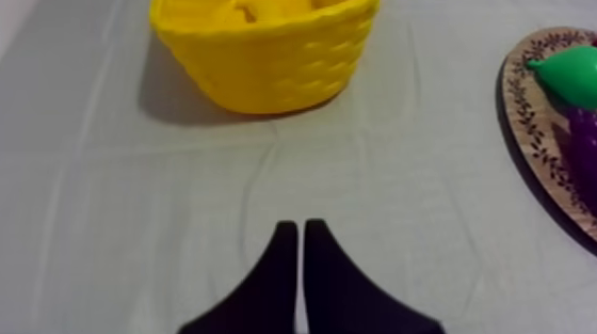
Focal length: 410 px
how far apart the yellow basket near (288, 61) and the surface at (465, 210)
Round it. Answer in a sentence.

A string stretched from the yellow basket near (288, 61) to the surface at (465, 210) would measure 18 cm.

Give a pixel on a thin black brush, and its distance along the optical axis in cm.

There isn't a thin black brush in this view.

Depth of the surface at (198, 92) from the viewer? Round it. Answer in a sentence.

The z-distance from the camera to the surface at (198, 92) is 40 cm.

